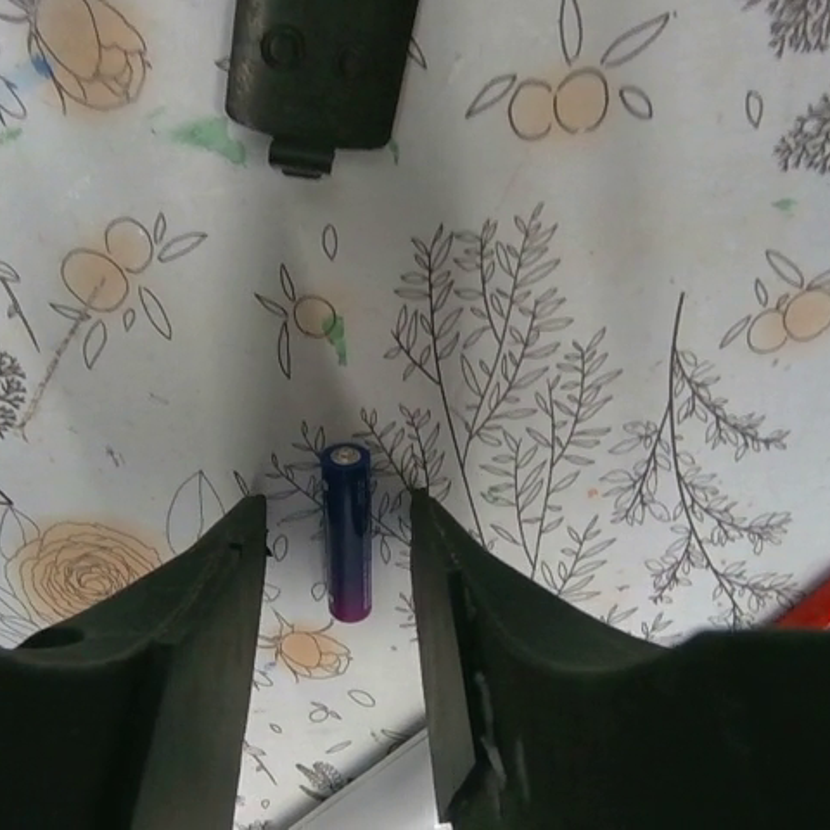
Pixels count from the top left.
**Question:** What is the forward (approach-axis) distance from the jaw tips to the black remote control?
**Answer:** 30 millimeters

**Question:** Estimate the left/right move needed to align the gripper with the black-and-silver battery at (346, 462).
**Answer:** 2 millimeters right

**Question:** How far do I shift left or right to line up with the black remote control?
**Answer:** 3 millimeters left

